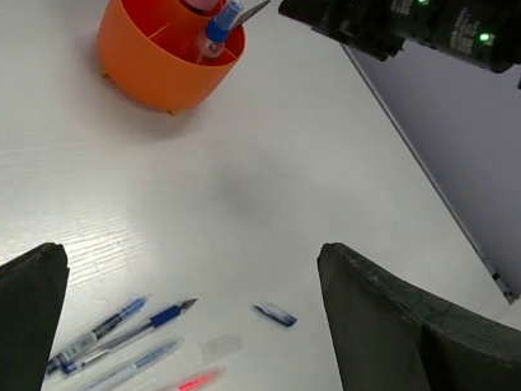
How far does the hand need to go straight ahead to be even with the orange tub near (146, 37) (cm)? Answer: Looks like 33.1 centimeters.
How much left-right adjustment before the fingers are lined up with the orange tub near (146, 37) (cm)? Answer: It's 5.3 centimeters left.
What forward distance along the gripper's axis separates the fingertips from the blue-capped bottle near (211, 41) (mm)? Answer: Estimated 361 millimeters.
